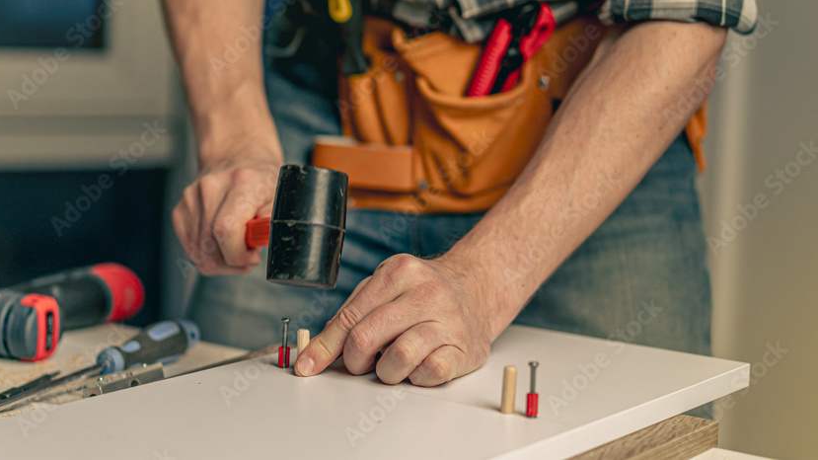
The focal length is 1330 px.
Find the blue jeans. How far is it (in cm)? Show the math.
Location: (578, 297)
Edges: (203, 277), (705, 273)
Size in pixels = √((705 - 203)² + (277 - 273)²) = 502 px
Real size ≈ 45.8 cm
Depth = focal length · real size / size in pixels = 1330 · 45.8 / 502 = 121.3 cm
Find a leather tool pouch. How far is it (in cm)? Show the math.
Location: (445, 123)
Edges: (312, 159), (703, 109)
Size in pixels = √((703 - 312)² + (159 - 109)²) = 394 px
Real size ≈ 36.6 cm
Depth = focal length · real size / size in pixels = 1330 · 36.6 / 394 = 123.5 cm
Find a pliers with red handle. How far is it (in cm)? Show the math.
Location: (510, 48)
Edges: (473, 96), (547, 4)
Size in pixels = √((547 - 473)² + (96 - 4)²) = 118 px
Real size ≈ 10.6 cm
Depth = focal length · real size / size in pixels = 1330 · 10.6 / 118 = 119.5 cm
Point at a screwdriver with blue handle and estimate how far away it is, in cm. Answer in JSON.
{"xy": [110, 362], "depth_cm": 106.1}
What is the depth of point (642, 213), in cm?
119.9
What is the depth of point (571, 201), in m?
1.065
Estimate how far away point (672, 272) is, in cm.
119.8
